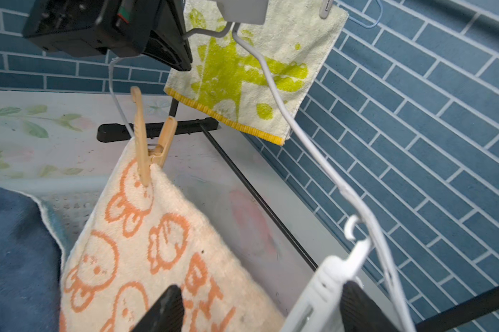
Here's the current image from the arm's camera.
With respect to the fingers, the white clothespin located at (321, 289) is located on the right.
